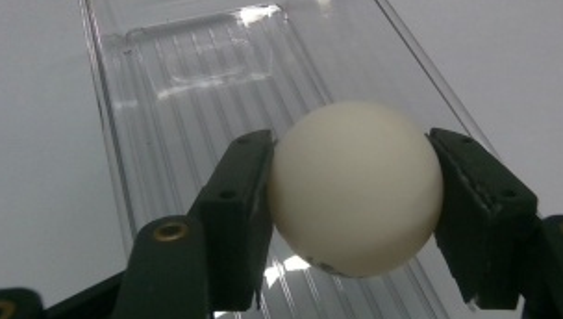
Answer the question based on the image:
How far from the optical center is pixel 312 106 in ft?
0.68

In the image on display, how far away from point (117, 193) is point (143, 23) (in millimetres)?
104

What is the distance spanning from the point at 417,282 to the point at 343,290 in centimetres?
3.2

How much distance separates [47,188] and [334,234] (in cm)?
15.1

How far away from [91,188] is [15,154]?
0.129 ft

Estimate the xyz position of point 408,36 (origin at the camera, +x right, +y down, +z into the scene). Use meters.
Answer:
(0.078, -0.075, 0.237)

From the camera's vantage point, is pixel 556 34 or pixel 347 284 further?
pixel 556 34

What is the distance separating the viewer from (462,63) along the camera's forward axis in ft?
0.75

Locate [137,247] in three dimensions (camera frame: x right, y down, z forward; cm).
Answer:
(-2.3, 1.4, 6.7)

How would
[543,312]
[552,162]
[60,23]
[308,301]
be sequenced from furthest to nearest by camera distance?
[60,23] → [552,162] → [308,301] → [543,312]

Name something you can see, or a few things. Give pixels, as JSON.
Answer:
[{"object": "ball", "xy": [356, 188]}]

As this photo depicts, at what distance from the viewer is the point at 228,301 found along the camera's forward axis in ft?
0.26

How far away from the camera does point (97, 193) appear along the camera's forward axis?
180 millimetres

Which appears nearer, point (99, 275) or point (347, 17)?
point (99, 275)

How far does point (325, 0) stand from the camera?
0.25 meters

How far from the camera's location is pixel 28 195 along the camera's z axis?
0.585 feet

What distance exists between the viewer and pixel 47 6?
231 millimetres

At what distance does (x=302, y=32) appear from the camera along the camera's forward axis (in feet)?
0.76
